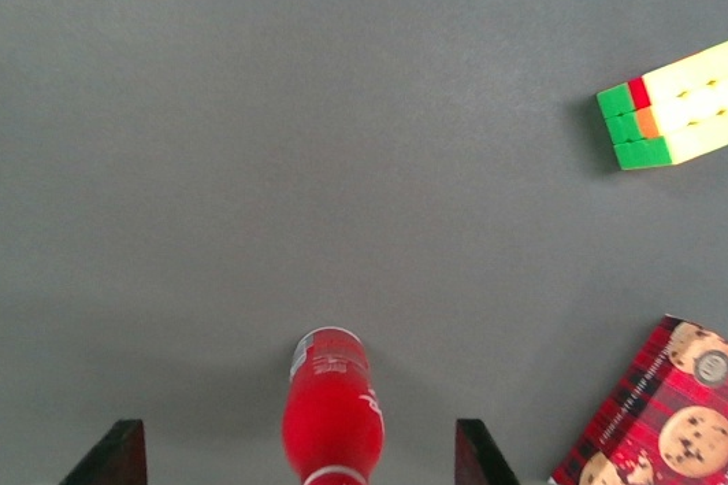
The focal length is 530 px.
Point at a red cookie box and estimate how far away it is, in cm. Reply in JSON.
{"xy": [669, 445], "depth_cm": 34.5}
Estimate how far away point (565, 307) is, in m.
0.372
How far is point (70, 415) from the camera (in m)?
0.377
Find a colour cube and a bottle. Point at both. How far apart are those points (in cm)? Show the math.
Colour cube: at (691, 107), depth ≈ 30.4 cm
Bottle: at (331, 419), depth ≈ 24.8 cm
Offset across the image ≈ 26.6 cm
Depth offset = 30.4 - 24.8 = 5.6 cm
Straight-line distance = √(offset across the image² + depth offset²) = √(26.6² + 5.6²) = 27.2 cm
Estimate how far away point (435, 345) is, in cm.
37.4
